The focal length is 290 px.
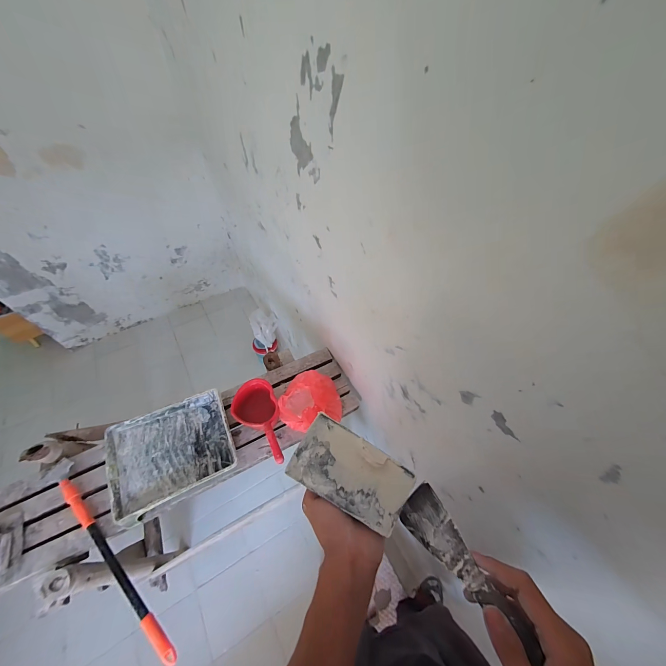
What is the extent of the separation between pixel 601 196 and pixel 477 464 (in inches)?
20.31

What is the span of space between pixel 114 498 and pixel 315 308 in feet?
2.73

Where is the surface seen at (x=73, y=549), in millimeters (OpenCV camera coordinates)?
(-723, 601, 794)

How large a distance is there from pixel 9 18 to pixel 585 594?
2.69 metres

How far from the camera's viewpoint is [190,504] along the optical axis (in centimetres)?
167.2

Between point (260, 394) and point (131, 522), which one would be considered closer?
point (131, 522)

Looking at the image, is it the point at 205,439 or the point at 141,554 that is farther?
the point at 141,554

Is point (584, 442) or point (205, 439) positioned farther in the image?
point (205, 439)

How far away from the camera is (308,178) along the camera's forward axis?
701 millimetres

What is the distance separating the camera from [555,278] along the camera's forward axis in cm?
32.7

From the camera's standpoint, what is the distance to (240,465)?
91.2cm

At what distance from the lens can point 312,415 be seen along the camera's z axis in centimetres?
94.2

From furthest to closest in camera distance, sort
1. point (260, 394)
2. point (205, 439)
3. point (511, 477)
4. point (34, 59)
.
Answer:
point (34, 59), point (260, 394), point (205, 439), point (511, 477)

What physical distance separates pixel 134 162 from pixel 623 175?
2388 mm

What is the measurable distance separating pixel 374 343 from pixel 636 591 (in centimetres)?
58.0

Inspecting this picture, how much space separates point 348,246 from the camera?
2.218ft

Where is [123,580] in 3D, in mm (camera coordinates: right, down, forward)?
(-554, 654, 755)

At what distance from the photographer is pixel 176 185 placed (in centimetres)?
202.0

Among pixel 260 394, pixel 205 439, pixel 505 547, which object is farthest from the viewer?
pixel 260 394

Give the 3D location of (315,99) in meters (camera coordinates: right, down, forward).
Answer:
(-0.034, -0.446, 0.545)

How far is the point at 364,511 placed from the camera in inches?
11.79

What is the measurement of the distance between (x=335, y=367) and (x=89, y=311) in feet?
7.08

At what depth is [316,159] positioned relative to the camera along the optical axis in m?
0.63
